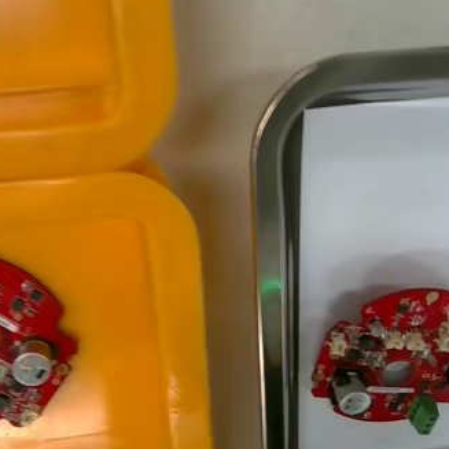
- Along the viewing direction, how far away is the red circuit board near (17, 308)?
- 24.6 centimetres
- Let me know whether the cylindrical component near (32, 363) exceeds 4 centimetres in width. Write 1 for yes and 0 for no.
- 0
